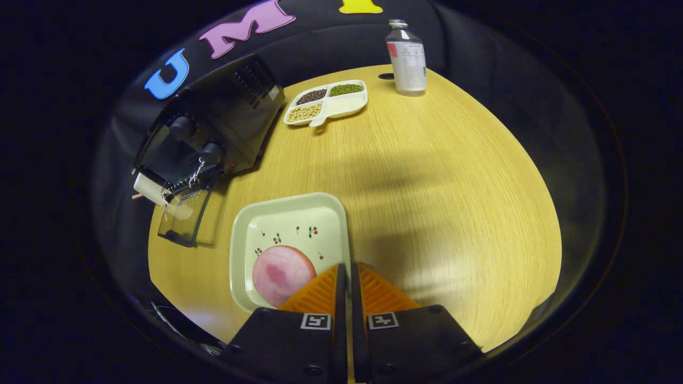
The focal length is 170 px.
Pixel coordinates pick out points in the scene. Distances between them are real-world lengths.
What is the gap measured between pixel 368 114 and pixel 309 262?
25.5 centimetres

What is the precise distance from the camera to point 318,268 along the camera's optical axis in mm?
163

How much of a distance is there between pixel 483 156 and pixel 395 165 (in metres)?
0.123

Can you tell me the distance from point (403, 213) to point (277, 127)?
298 mm

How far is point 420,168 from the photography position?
0.607ft

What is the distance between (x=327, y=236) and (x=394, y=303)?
4.32 inches

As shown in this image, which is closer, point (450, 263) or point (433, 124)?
point (450, 263)

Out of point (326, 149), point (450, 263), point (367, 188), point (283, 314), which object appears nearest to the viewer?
point (283, 314)

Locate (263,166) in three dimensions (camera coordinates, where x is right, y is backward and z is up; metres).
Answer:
(-0.135, -0.258, 0.061)

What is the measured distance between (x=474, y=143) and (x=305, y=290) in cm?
26.7

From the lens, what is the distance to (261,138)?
25.5 cm

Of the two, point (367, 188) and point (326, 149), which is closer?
point (367, 188)

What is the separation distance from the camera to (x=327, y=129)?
10.05 inches

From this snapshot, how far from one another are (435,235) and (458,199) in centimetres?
5.1

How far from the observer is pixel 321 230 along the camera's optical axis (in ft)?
0.598

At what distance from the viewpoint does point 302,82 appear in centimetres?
41.6

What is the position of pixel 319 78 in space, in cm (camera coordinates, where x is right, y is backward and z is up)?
(-8.2, -40.4, 42.1)

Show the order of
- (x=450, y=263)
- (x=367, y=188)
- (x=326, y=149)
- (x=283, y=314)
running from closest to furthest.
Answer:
1. (x=283, y=314)
2. (x=450, y=263)
3. (x=367, y=188)
4. (x=326, y=149)

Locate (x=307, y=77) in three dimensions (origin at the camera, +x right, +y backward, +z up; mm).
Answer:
(-146, -479, 515)

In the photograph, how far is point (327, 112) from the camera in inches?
10.16

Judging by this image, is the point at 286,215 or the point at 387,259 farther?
the point at 286,215

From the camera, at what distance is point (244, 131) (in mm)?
213

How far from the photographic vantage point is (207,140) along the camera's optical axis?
0.166 m
